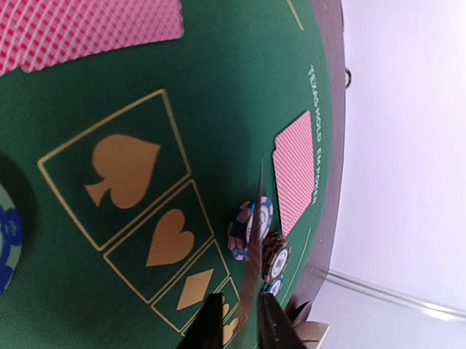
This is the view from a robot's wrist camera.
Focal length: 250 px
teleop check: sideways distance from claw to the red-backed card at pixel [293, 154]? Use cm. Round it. 5 to the right
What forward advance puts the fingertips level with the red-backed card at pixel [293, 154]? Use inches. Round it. 5
